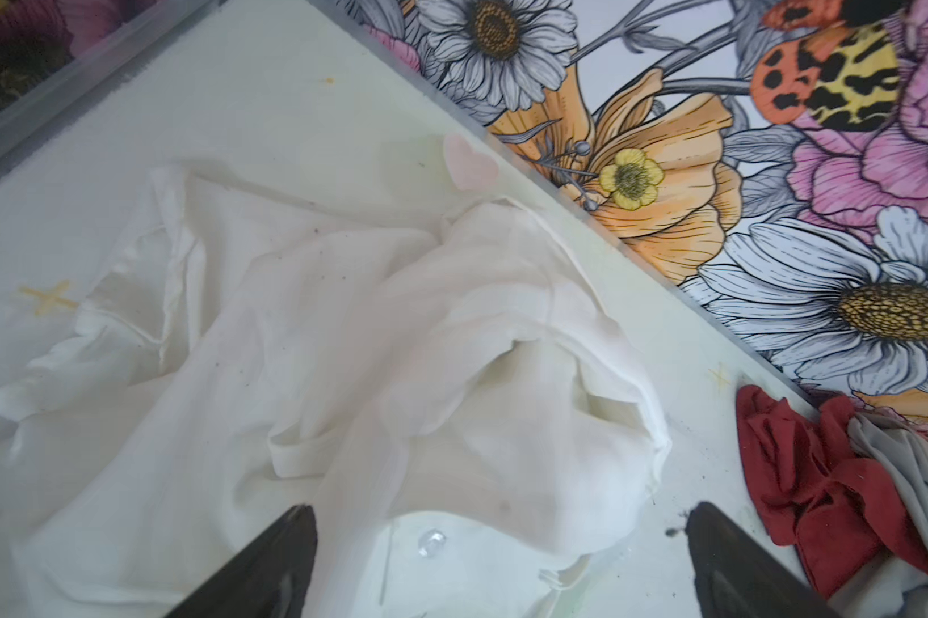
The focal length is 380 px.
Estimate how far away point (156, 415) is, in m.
0.145
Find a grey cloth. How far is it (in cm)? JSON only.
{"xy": [909, 458], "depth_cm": 42.4}
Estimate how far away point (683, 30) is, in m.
0.255
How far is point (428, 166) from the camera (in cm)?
30.3
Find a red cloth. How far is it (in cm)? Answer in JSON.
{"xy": [826, 499], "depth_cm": 38.3}
